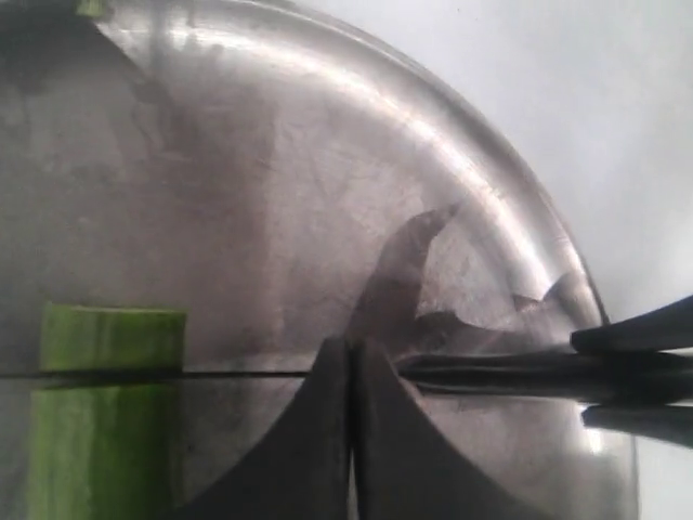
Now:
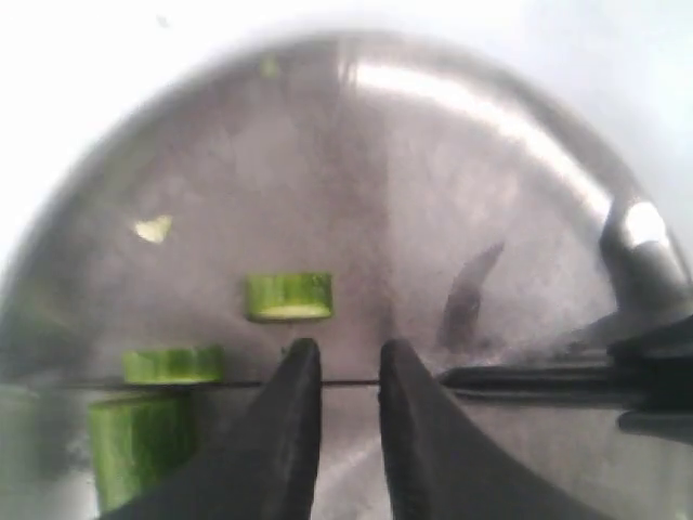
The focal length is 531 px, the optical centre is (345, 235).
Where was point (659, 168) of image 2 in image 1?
[582, 175]
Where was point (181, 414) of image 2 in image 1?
moved
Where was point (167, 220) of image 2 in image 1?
out of view
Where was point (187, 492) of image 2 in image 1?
on the gripper
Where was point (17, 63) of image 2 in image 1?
out of view
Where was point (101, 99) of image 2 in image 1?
out of view
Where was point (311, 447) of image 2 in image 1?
on the gripper
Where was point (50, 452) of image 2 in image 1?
out of view
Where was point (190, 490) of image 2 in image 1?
on the gripper
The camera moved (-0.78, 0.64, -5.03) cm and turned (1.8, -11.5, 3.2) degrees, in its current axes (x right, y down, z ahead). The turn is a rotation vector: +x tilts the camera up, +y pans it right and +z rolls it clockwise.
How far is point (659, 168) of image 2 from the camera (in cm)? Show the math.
Same point in image 1: (582, 175)
Lens distortion: small
Corrected for the turn = (582, 175) rotated by (-1.8, 11.5, -3.2) degrees = (719, 168)
Disparity in x = 719 - 659 = 60 px
Pixels from centre = 719 - 345 = 374 px
Depth = (focal length * move right - pixels from centre * move ahead) / disparity = (531 * (-0.78) - 374 * (-5.03)) / 60 = (-414.18 - (-1881.22)) / 60 = 1467.04 / 60 = 24.5 cm
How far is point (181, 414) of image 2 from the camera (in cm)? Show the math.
Same point in image 1: it moved, so can't triangulate
Depth by eye ~ 14.9 cm
